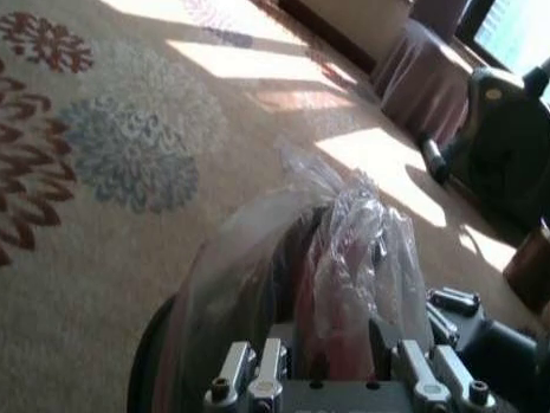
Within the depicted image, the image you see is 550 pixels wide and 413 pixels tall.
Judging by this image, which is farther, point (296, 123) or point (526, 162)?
point (526, 162)

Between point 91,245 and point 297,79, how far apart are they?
131.7 centimetres

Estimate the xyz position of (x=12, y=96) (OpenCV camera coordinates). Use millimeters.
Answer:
(-554, -175, 880)

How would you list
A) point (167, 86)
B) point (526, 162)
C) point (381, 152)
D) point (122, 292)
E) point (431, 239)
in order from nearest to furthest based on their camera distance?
point (122, 292) → point (167, 86) → point (431, 239) → point (381, 152) → point (526, 162)

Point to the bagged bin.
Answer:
(230,289)

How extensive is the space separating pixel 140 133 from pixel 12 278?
0.447 m

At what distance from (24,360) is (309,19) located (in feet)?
8.069

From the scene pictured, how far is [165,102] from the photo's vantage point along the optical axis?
116.3 cm

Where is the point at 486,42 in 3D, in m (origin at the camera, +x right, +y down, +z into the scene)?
(1.535, -0.896, 2.635)

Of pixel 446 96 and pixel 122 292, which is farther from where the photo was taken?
pixel 446 96

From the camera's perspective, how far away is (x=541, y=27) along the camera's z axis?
2547mm

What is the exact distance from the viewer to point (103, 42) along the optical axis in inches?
47.54

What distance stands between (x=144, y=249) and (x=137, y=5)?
3.205ft

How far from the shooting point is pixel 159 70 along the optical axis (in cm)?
126.2

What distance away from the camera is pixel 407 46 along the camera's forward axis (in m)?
2.342

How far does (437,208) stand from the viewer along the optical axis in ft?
5.587

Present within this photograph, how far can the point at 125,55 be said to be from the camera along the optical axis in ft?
4.011

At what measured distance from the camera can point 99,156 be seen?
89.1 cm
